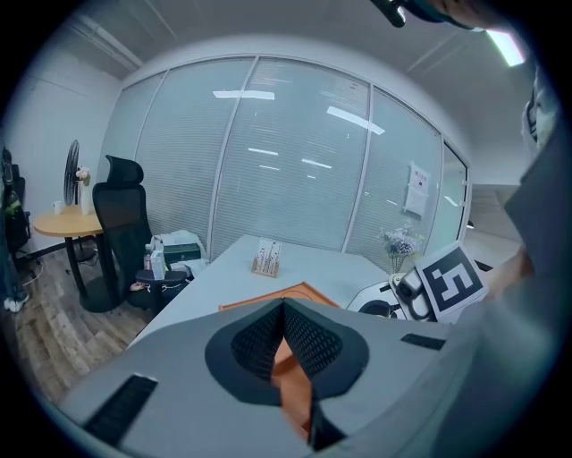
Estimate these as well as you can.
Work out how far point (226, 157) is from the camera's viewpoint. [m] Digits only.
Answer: 0.915
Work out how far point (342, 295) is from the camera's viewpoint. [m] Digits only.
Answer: 0.478
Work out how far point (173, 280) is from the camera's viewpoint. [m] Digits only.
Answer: 0.469
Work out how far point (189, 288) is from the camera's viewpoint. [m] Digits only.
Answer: 0.331
